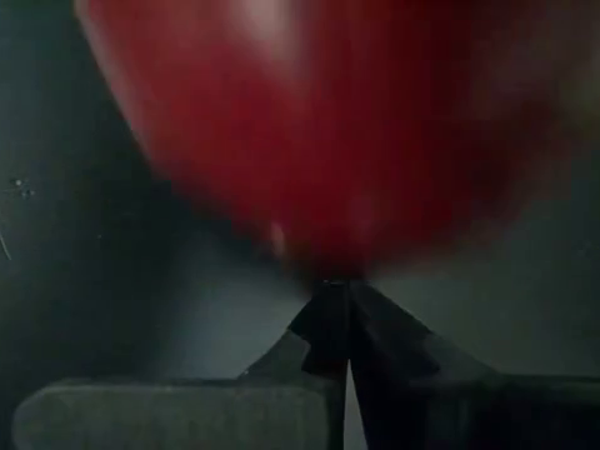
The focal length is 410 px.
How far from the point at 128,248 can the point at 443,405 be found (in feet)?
0.24

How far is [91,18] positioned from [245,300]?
6.5 cm

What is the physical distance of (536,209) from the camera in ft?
0.30

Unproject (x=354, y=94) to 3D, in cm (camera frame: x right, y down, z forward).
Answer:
(1.1, -2.7, 8.4)

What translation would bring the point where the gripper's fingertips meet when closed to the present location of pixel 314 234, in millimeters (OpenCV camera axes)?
(-10, -18, -13)

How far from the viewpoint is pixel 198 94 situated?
0.08m

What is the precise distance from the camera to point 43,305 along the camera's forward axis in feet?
0.31

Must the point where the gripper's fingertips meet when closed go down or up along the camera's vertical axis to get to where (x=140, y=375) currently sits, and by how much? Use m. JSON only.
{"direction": "down", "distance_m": 0.018}

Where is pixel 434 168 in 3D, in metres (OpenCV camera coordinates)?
(0.031, -0.013, 0.091)

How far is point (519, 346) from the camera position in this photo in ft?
0.35

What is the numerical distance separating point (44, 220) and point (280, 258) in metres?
0.05

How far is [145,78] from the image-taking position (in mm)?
80

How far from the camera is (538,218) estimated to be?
0.09 m

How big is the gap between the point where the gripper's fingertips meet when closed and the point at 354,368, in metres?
0.02

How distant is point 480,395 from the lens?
1.49 inches

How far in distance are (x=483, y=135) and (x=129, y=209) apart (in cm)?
7.9

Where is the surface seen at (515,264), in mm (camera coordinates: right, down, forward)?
(53, 10, 96)

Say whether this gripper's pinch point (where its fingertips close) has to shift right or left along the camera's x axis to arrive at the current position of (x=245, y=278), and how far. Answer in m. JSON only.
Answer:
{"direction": "left", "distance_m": 0.027}

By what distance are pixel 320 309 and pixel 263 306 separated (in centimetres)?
2.0

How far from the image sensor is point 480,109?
8.6 cm

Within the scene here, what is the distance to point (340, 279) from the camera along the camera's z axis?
0.327ft

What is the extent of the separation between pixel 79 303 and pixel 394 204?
77mm
